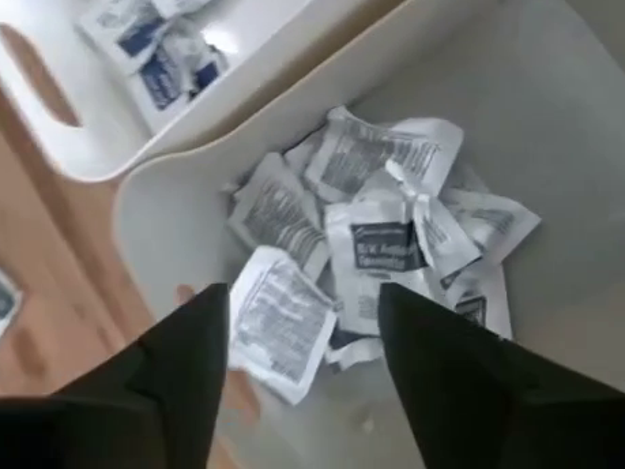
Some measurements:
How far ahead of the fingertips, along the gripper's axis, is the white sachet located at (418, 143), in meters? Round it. 0.08 m
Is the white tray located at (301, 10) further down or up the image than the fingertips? Up
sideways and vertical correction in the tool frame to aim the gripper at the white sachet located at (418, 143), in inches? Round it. Right 2 in and up 1 in
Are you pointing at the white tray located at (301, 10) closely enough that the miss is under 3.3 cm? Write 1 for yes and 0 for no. 0
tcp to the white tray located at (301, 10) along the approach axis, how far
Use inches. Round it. 2 in
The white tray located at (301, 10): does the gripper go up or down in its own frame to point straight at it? Up
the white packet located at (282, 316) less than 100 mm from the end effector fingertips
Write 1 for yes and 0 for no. 1
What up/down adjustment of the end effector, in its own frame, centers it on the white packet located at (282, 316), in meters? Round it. Down 0.04 m
